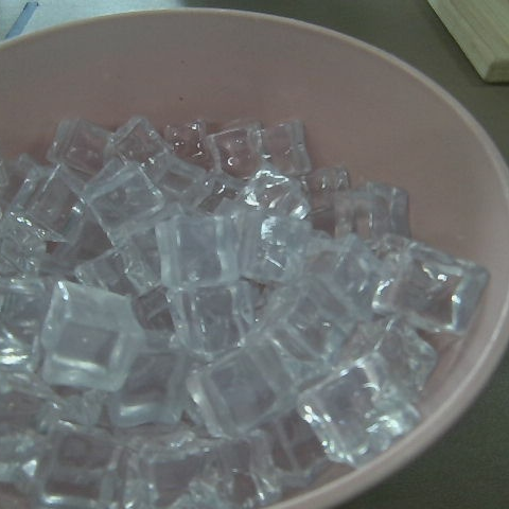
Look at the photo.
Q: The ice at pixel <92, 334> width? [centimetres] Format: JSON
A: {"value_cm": 2.6}
